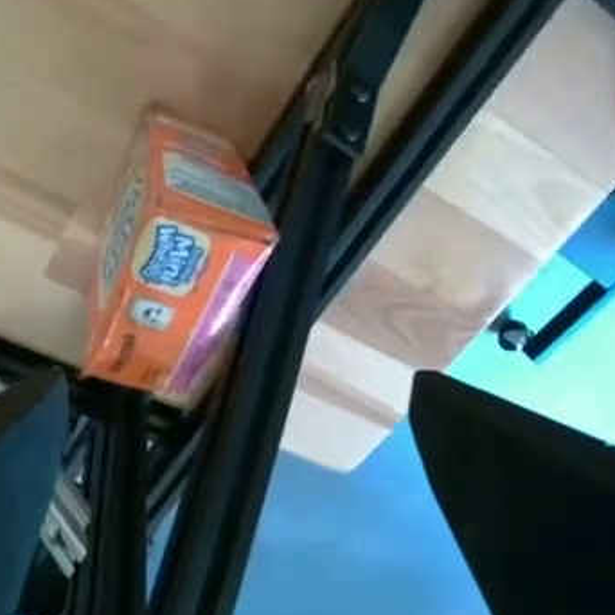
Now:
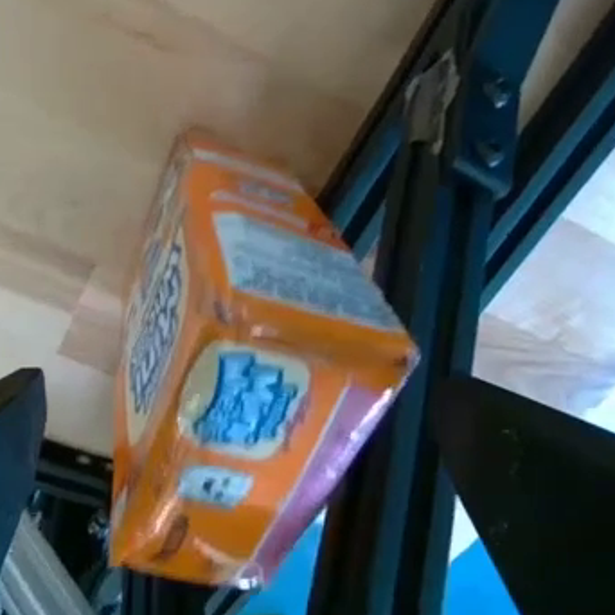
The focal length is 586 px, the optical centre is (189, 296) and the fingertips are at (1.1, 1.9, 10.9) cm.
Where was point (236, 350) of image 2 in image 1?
[167, 223]
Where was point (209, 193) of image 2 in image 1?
[163, 141]
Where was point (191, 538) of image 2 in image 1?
[136, 352]
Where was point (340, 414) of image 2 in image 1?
[230, 270]
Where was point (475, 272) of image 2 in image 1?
[336, 209]
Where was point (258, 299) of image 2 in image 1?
[181, 195]
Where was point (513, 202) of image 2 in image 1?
[385, 175]
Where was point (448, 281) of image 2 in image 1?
[316, 213]
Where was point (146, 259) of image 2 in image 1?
[117, 197]
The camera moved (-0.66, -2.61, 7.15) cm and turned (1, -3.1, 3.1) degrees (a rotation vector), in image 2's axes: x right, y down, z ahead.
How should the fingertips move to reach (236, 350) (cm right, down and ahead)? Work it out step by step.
In image 1: (167, 223)
Lens distortion: small
With the camera's turn undone = (167, 223) rotated by (-1, 3.1, -3.1) degrees = (195, 234)
Shift in y = 234 - 350 = -116 px
Pixels from centre = 234 - 296 = -62 px
Depth = (focal length * move down - pixels from centre * move ahead) / shift = (586 * (-2.61) - (-62) * 7.15) / (-116) = (-1529.46 - (-443.3)) / (-116) = -1086.16 / (-116) = 9.4 cm
Right of the camera = (x - centre x) * depth / focal length = (236 - 189) * 9.4 / 586 = 0.8 cm
Down from the camera = (y - centre y) * depth / focal length = (350 - 296) * 9.4 / 586 = 0.9 cm
Offset = (right, down, depth) - fingertips = (0.8, 0.9, 9.4) - (1.1, 1.9, 10.9) = (-0.3, -1.0, -1.5) cm
Between the fingers? maybe
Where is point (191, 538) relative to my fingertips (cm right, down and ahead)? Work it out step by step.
In image 1: (136, 352)
Lens distortion: small
With the camera's turn undone = (136, 352) rotated by (-1, 3.1, -3.1) degrees = (171, 364)
Shift in y = 364 - 538 = -174 px
Pixels from centre = 364 - 296 = 68 px
Depth = (focal length * move down - pixels from centre * move ahead) / shift = (586 * (-2.61) - 68 * 7.15) / (-174) = (-1529.46 - 486.2) / (-174) = -2015.66 / (-174) = 11.6 cm
Right of the camera = (x - centre x) * depth / focal length = (191 - 189) * 11.6 / 586 = 0.0 cm
Down from the camera = (y - centre y) * depth / focal length = (538 - 296) * 11.6 / 586 = 4.8 cm
Offset = (right, down, depth) - fingertips = (0.0, 4.8, 11.6) - (1.1, 1.9, 10.9) = (-1.1, 2.9, 0.7) cm
Between the fingers? no
